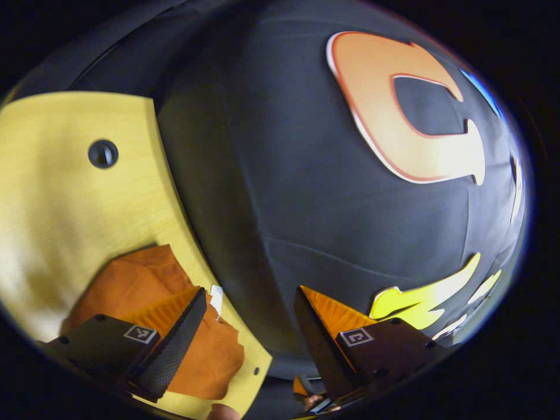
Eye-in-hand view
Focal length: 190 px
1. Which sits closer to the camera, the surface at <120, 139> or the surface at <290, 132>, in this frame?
the surface at <290, 132>
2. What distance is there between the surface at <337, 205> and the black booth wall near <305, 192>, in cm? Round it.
4 centimetres
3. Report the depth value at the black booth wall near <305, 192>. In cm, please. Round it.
21 centimetres
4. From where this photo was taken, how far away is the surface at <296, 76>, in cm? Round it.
15 centimetres
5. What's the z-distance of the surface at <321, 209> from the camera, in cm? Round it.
21 centimetres
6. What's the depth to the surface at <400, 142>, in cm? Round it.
17 centimetres
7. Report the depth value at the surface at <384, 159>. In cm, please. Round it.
18 centimetres
